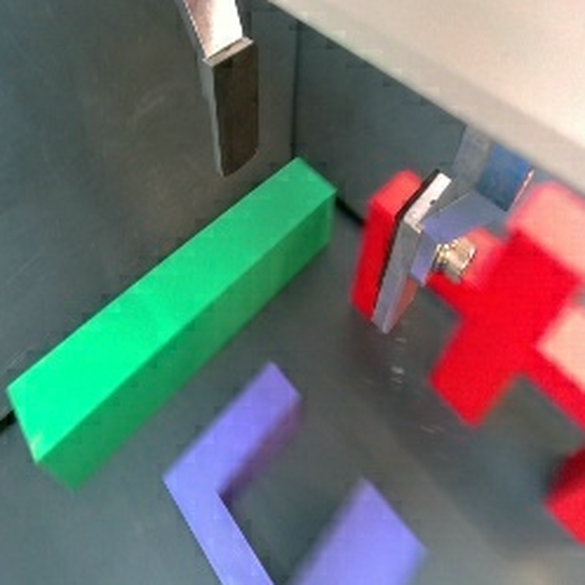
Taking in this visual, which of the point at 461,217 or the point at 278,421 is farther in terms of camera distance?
the point at 278,421

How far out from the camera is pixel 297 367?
0.225m

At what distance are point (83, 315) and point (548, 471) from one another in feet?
0.893

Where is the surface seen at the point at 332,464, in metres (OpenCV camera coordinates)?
(0.022, 0.070, 0.199)

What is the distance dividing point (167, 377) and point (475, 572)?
173 mm

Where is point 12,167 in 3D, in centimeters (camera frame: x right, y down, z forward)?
(-15.2, -5.1, 19.4)

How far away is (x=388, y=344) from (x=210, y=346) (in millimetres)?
112

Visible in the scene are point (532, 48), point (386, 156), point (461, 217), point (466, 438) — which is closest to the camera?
point (532, 48)

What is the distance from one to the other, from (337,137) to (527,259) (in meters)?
0.173

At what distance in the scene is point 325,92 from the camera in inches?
11.53

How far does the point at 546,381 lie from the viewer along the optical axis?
0.163 metres

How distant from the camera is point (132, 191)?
0.757 ft

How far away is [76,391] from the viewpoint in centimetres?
17.3

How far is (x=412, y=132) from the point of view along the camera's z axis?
26.2 cm

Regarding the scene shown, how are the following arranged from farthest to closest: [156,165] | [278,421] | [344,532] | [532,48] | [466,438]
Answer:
[156,165], [466,438], [278,421], [344,532], [532,48]

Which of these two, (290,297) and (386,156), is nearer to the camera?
(290,297)

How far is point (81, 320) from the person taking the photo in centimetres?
21.3

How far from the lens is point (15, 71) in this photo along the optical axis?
0.195 metres

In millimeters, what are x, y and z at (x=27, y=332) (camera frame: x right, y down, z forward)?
(-148, 17, 198)

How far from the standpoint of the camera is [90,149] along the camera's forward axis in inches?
8.52

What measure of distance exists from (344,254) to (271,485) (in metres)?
0.134

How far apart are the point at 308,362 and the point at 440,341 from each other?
86mm

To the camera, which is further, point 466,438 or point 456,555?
point 466,438
